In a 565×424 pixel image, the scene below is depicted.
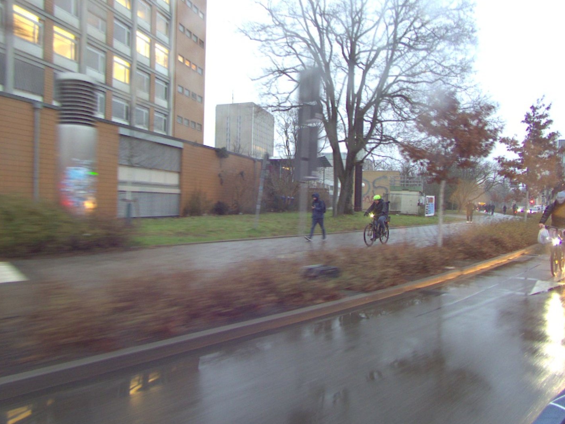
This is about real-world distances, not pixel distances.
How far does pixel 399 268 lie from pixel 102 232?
693cm

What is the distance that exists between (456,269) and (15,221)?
9.92 metres

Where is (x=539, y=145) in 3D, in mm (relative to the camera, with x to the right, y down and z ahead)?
(11747, -2952, 19643)

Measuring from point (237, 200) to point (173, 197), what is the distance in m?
6.25

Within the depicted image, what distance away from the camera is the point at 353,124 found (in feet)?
79.7

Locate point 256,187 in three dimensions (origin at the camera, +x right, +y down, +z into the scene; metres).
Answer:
(-2.09, -1.86, 31.05)

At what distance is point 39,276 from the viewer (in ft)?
21.4

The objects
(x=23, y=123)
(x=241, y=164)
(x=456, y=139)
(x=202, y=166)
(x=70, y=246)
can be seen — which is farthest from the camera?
(x=241, y=164)

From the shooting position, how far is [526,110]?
20.0 m

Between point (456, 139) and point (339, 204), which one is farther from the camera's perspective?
point (339, 204)

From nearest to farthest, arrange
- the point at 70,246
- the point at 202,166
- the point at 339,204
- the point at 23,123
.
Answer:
the point at 70,246
the point at 23,123
the point at 339,204
the point at 202,166

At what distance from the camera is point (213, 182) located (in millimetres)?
29172

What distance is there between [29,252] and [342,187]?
19.1 m

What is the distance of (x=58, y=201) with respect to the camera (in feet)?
30.7

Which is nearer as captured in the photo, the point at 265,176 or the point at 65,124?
the point at 65,124

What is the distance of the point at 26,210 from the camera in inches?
342

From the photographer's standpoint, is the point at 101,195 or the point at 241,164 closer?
the point at 101,195

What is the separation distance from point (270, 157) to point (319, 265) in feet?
26.9

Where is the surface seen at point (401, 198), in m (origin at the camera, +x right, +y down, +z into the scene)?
(10.65, -1.22, 37.34)

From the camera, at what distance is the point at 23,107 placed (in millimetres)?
14947

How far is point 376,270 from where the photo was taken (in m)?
7.87

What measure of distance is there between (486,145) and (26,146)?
641 inches

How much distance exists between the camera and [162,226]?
14.9 meters
